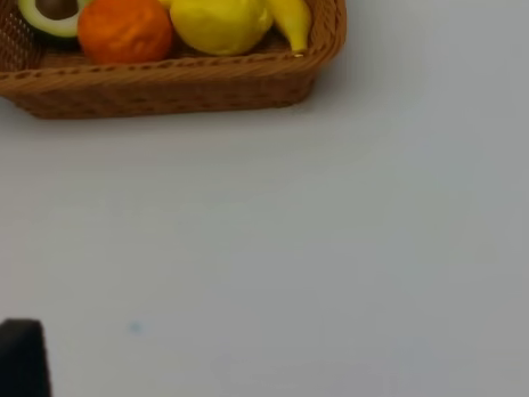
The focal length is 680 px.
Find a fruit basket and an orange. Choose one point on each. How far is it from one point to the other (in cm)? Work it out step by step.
Fruit basket: at (2, 61), depth ≈ 56.3 cm
Orange: at (124, 26), depth ≈ 53.8 cm
Offset across the image ≈ 10.7 cm
Depth offset = 56.3 − 53.8 = 2.5 cm
Total distance = √(offset across the image² + depth offset²) = √(10.7² + 2.5²) = 11.0 cm
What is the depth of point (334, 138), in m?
0.527
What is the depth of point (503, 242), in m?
0.448
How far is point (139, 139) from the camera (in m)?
0.546
